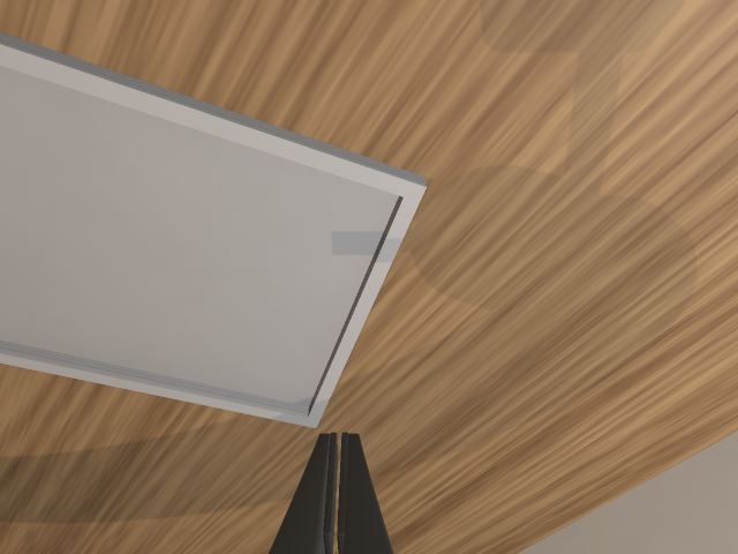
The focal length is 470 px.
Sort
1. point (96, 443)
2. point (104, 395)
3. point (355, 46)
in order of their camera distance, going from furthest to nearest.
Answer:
point (96, 443) > point (104, 395) > point (355, 46)

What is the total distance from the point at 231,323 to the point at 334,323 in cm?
5.5

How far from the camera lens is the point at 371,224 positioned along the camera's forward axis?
0.709 ft

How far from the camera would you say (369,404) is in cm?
29.2

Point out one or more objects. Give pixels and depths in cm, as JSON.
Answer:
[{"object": "tray", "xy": [182, 240], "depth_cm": 21.9}]

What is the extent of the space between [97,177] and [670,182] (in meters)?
0.253

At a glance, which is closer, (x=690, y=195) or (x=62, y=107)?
(x=62, y=107)

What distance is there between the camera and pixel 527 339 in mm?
263

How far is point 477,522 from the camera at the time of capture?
1.230ft

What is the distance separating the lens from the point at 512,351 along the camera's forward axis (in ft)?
0.880

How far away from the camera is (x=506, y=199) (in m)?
0.214

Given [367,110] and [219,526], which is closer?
[367,110]

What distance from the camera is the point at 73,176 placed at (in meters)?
0.200

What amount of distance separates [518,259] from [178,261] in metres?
0.166

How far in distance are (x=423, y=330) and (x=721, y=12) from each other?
0.183m

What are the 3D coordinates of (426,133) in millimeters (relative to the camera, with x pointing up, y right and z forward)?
(60, 24, 196)

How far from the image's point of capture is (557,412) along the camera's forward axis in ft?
0.984

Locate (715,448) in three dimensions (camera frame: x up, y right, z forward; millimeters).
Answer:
(-164, 333, 449)
